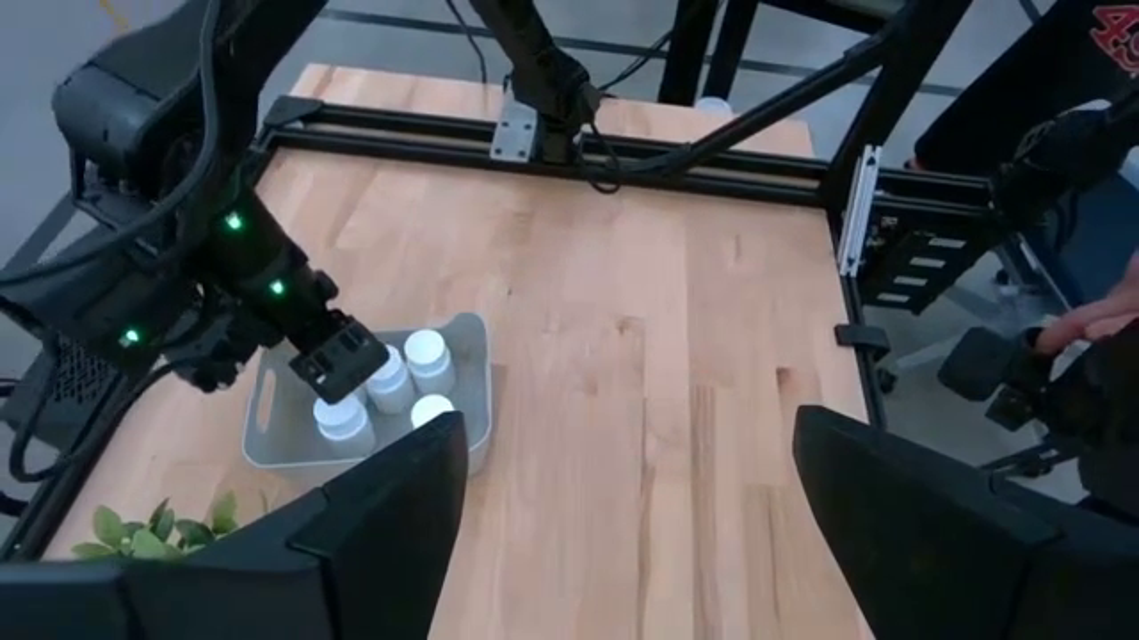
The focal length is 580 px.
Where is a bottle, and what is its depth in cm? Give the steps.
Position in the image: (394, 399)
Endpoints: (367, 392), (409, 371)
Span in the image = √((409 − 367)² + (392 − 371)²) = 47 px
Actual span ≈ 4.0 cm
Depth = focal length × actual span / span in the image = 580 × 4.0 / 47 = 49.4 cm
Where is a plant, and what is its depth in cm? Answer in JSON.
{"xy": [129, 539], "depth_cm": 35.1}
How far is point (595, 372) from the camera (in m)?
0.596
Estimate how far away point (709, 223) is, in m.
0.727
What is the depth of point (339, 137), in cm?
74.3
